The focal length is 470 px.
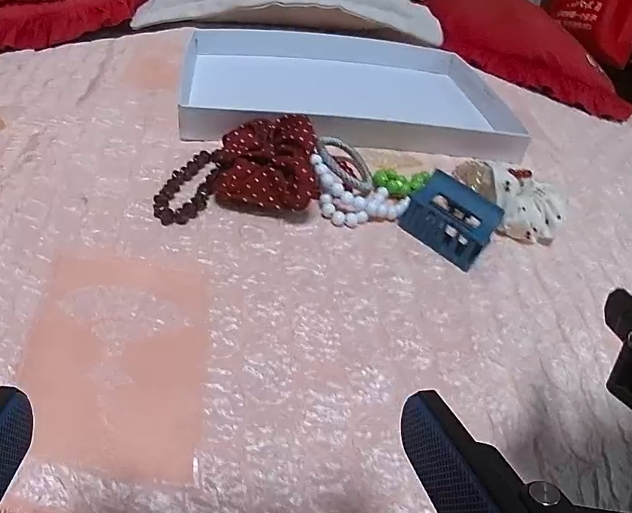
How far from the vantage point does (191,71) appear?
454 millimetres

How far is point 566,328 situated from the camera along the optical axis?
0.954 ft

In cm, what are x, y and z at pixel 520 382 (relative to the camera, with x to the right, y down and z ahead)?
(12.6, 7.2, 25.4)

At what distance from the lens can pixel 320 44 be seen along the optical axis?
52.6 centimetres

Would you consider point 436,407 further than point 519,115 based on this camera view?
No

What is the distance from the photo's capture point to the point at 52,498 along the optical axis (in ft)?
0.53

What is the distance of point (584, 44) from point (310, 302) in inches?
50.41

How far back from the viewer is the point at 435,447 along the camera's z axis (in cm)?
9.7

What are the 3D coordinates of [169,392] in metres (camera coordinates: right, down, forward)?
(-0.070, 0.067, 0.213)

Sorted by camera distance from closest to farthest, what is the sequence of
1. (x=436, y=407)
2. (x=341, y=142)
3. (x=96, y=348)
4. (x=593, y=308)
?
(x=436, y=407) < (x=96, y=348) < (x=593, y=308) < (x=341, y=142)

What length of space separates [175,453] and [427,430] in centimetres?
13.7

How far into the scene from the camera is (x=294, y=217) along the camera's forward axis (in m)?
0.32

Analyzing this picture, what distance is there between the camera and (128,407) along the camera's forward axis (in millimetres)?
203

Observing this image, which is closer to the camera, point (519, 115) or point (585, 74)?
point (519, 115)

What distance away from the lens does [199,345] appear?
9.30 inches

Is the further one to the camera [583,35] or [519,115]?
[583,35]

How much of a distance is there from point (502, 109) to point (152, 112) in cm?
36.6

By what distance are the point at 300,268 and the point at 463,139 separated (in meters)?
0.22

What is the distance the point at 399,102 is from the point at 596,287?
0.28 metres

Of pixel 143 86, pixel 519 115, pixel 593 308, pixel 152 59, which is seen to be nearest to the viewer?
pixel 593 308

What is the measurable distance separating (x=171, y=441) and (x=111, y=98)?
35.5 centimetres

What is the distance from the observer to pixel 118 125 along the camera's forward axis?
378 mm

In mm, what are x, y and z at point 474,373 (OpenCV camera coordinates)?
(94, 65, 254)
